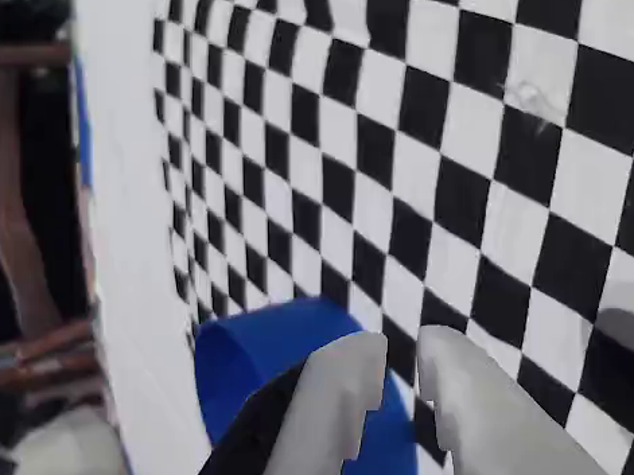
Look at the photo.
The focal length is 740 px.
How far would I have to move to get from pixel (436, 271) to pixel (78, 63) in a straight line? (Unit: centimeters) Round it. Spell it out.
forty-four centimetres

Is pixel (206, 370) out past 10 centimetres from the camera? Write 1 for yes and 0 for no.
1

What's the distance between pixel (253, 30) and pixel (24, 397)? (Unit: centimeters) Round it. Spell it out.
one hundred twenty-three centimetres

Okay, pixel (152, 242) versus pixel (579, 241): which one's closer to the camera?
pixel (579, 241)

